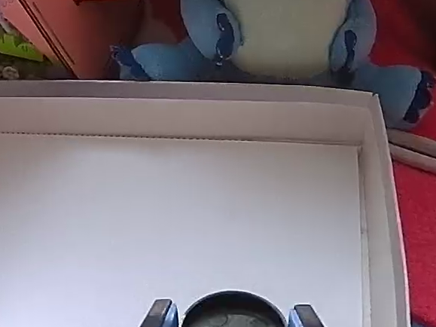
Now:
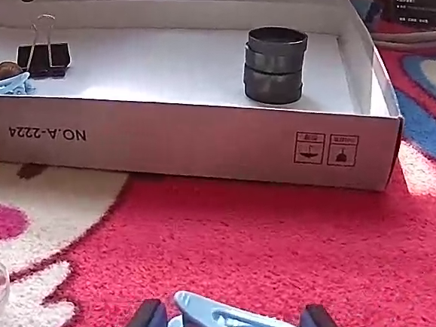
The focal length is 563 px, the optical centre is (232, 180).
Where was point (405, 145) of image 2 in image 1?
out of view
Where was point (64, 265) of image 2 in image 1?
out of view
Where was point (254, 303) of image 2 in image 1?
out of view
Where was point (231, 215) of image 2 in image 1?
out of view
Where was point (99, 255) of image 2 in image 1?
out of view
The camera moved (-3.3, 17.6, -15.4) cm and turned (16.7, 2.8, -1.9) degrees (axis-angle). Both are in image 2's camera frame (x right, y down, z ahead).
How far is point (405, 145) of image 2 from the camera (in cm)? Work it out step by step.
Same point in image 1: out of view, so can't triangulate
Depth ~ 27.7 cm
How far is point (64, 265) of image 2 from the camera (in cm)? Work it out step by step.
Same point in image 1: out of view, so can't triangulate
Depth ~ 19.1 cm
